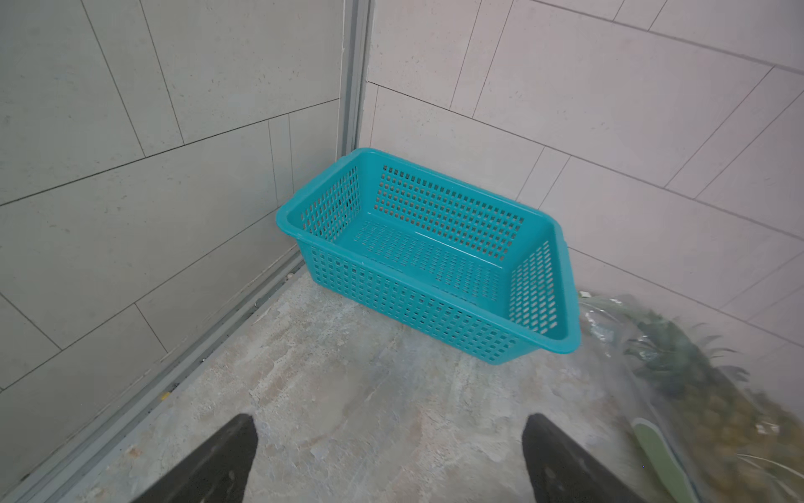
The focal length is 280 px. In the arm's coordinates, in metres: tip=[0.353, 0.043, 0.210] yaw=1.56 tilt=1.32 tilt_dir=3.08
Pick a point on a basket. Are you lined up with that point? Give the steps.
Basket: at (428, 248)
Going straight down, the gripper lands: below the picture
Gap right in the picture ≈ 0.100 m
Gap up in the picture ≈ 0.339 m
Picture right, in the arm's axes = (cos(yaw), sin(yaw)) = (cos(1.56), sin(1.56)) = (0.011, 1.000)
Picture up, in the arm's axes = (-sin(yaw), cos(yaw)) = (-1.000, 0.011)
Move = gap right × picture right + gap up × picture up = 0.100 × (0.011, 1.000) + 0.339 × (-1.000, 0.011) = (-0.338, 0.104) m
Target = tip + move = (0.353, 0.043) + (-0.338, 0.104) = (0.015, 0.147) m
Distance to move = √((-0.338)² + 0.104²) = 0.354 m
Lined up (within 0.02 m)? 0.354 ≥ 0.02, so no
